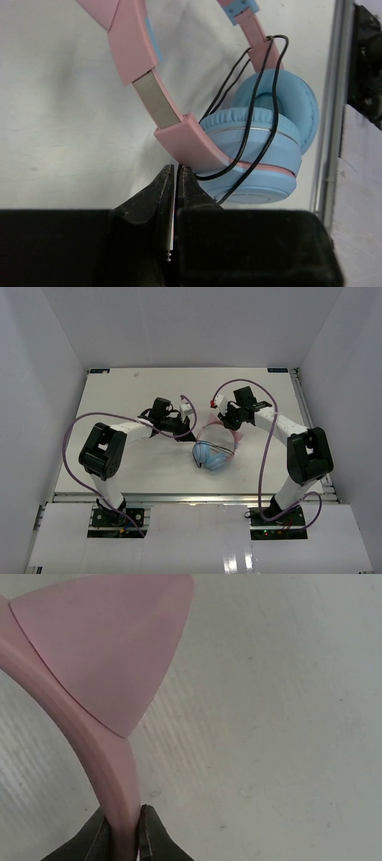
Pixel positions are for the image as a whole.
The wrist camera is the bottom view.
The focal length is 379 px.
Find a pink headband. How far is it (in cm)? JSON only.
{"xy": [80, 723], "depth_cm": 10.7}
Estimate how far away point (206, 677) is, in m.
0.202
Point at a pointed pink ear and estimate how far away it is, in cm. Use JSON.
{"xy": [114, 641], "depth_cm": 10.7}
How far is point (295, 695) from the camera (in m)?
0.211
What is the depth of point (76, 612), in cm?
10.6
